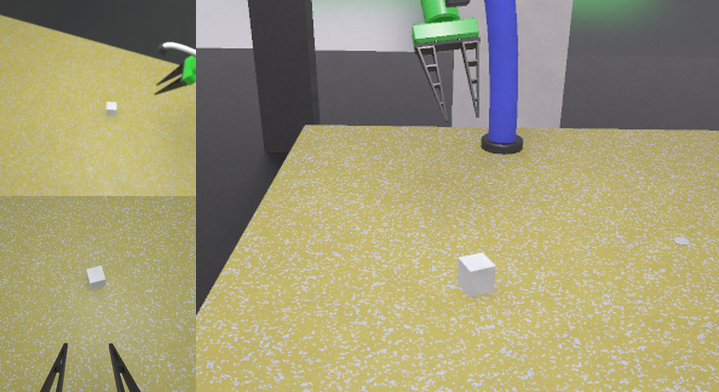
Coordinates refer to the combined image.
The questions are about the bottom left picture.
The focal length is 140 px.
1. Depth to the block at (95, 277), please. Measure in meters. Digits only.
0.328
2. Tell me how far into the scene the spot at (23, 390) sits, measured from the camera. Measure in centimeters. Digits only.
28.9
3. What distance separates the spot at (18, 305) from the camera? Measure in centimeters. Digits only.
35.0
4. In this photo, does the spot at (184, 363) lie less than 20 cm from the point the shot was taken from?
No.
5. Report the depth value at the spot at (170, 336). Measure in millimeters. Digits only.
327
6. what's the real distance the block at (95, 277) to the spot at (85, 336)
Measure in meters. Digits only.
0.137
